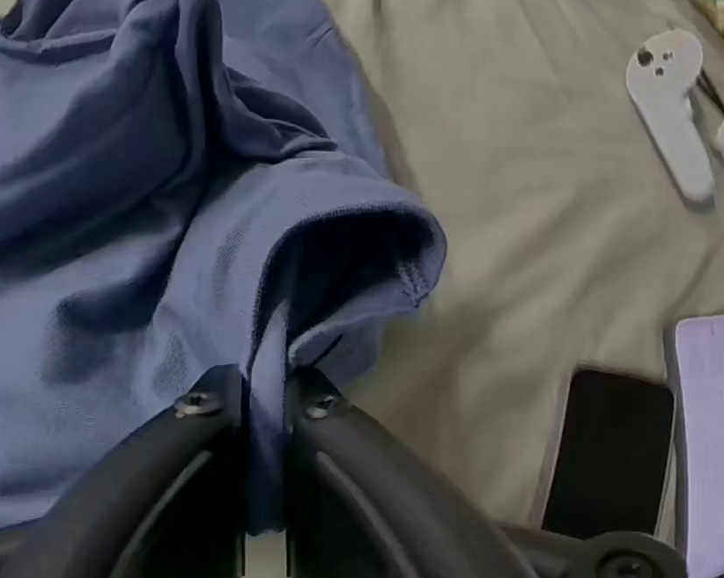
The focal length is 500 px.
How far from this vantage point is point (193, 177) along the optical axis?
0.21m

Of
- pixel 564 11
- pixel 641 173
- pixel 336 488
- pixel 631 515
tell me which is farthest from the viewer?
pixel 564 11

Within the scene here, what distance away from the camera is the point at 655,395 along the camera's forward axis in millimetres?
255

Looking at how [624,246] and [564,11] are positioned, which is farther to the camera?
[564,11]

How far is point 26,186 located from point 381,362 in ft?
0.58

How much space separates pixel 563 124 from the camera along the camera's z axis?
308 millimetres

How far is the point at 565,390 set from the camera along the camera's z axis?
25.1cm

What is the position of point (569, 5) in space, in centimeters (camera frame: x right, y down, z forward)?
(18.8, -22.5, 35.8)

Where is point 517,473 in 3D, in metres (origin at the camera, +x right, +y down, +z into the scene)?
(0.077, 0.092, 0.234)

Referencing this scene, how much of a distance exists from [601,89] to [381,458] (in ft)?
1.14

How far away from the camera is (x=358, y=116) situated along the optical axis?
258 mm

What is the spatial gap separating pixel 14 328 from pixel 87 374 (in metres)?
0.04

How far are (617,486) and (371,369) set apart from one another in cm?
14.8

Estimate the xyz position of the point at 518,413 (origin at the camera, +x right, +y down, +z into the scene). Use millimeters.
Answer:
(78, 64, 243)

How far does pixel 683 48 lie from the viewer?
0.30 m

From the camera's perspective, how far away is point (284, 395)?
0.10m

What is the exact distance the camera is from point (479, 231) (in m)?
0.27

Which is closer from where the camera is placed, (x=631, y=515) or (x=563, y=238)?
(x=631, y=515)

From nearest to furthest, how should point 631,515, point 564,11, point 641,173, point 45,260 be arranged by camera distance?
1. point 45,260
2. point 631,515
3. point 641,173
4. point 564,11

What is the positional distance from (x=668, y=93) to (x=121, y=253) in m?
0.36

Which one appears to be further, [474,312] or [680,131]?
[680,131]

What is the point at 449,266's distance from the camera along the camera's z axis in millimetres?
258

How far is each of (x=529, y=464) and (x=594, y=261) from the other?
0.392 ft
